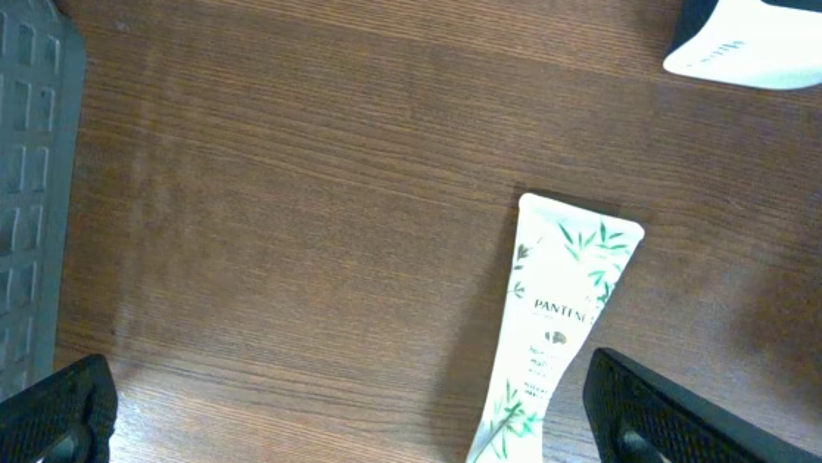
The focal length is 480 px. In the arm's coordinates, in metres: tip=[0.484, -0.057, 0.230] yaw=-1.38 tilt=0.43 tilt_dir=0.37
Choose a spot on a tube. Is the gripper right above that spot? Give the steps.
Tube: at (551, 333)
Where the gripper would land: (379, 248)
Error right in the picture ≈ 0.106 m
Error up in the picture ≈ -0.046 m
Picture right, in the arm's axes = (cos(yaw), sin(yaw)) = (cos(-1.38), sin(-1.38)) = (0.190, -0.982)
Picture up, in the arm's axes = (-sin(yaw), cos(yaw)) = (0.982, 0.190)
Move = error right × picture right + error up × picture up = 0.106 × (0.190, -0.982) + (-0.046) × (0.982, 0.190) = (-0.025, -0.113) m
New position = tip + move = (0.484, -0.057) + (-0.025, -0.113) = (0.459, -0.170) m
Distance to move = √((-0.025)² + (-0.113)²) = 0.116 m
Lined up (within 0.02 m)? 0.116 ≥ 0.02, so no
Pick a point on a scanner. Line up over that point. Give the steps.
Scanner: at (750, 16)
Where the gripper would land: (379, 248)
Error right in the picture ≈ 0.193 m
Error up in the picture ≈ 0.132 m
Picture right, in the arm's axes = (cos(yaw), sin(yaw)) = (cos(-1.38), sin(-1.38)) = (0.190, -0.982)
Picture up, in the arm's axes = (-sin(yaw), cos(yaw)) = (0.982, 0.190)
Move = error right × picture right + error up × picture up = 0.193 × (0.190, -0.982) + 0.132 × (0.982, 0.190) = (0.166, -0.164) m
New position = tip + move = (0.484, -0.057) + (0.166, -0.164) = (0.650, -0.221) m
Distance to move = √(0.166² + (-0.164)²) = 0.233 m
Already lined up (within 0.02 m)? 0.233 ≥ 0.02, so no
